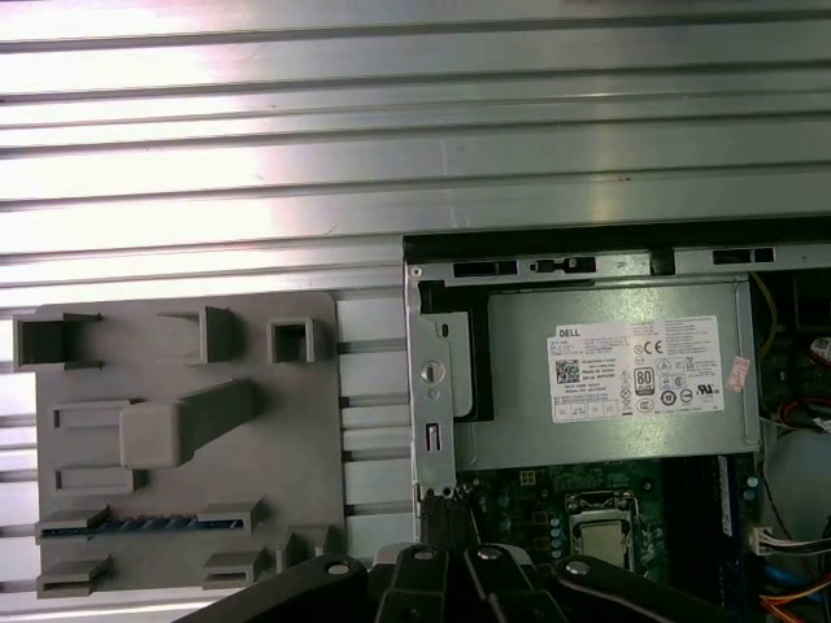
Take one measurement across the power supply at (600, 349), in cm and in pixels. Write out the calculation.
Physical size: about 7.6 cm
Endpoints: (597, 288), (608, 460)
Size in pixels = sqrt((608 - 597)^2 + (460 - 288)^2) = 172 px
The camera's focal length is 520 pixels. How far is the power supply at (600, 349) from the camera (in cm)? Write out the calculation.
Distance = focal length * physical size / size in pixels = 520 * 7.6 / 172 = 23.0 cm
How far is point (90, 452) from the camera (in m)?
0.366
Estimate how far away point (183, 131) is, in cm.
38.3
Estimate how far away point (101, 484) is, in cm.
35.7
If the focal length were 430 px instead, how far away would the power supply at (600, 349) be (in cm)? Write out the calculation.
Distance = focal length * physical size / size in pixels = 430 * 7.6 / 172 = 19.0 cm
